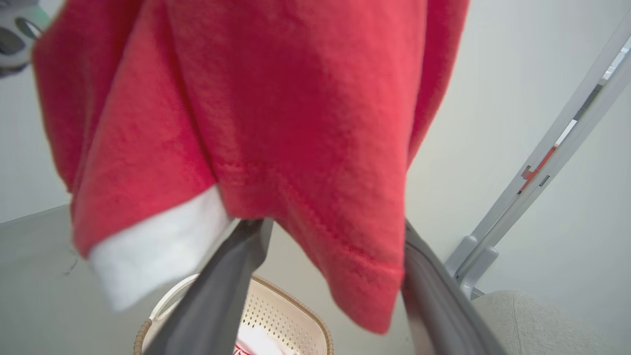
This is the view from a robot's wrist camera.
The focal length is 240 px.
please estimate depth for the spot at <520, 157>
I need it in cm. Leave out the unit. 64.7
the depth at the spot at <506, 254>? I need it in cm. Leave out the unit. 71.8
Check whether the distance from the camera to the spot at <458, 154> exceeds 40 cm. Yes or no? yes
